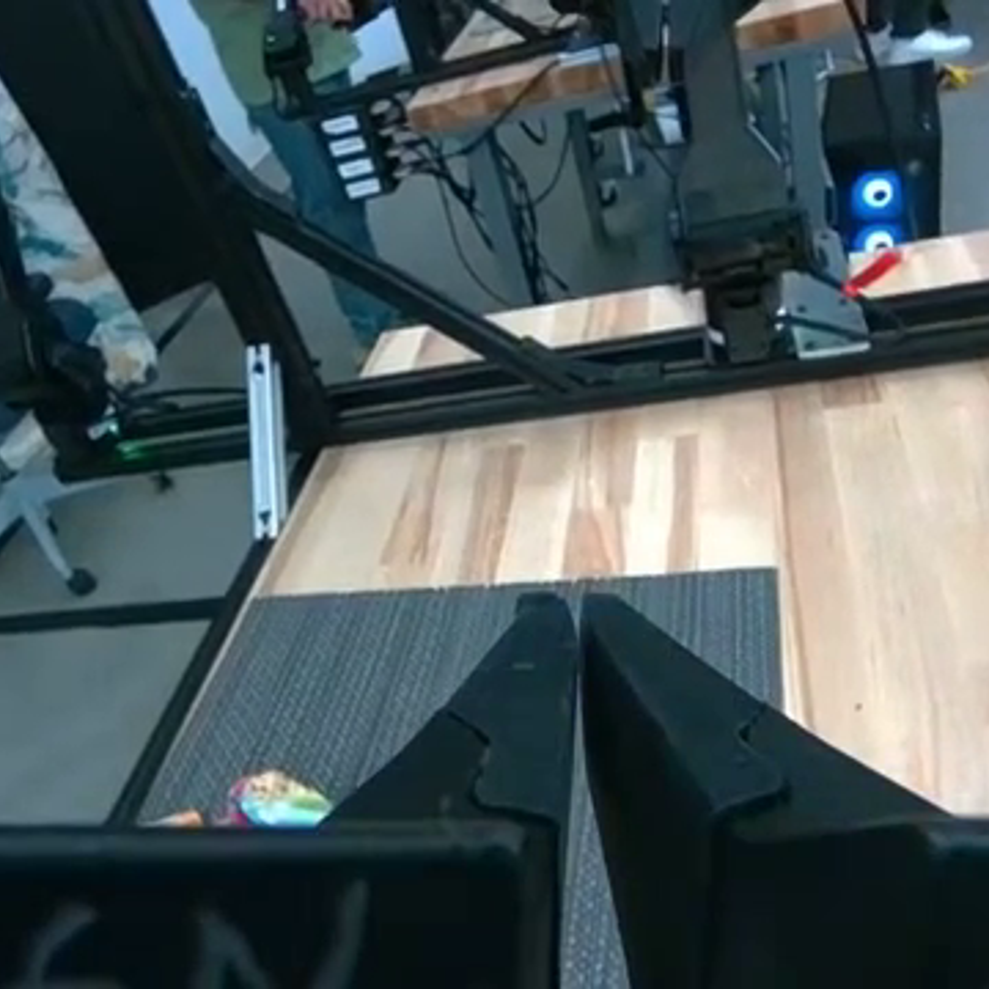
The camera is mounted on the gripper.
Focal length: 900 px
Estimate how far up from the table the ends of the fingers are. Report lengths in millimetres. 312 mm
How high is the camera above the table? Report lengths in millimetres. 394 mm
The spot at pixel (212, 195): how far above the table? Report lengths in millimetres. 225 mm
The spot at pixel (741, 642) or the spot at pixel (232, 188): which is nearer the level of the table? the spot at pixel (741, 642)
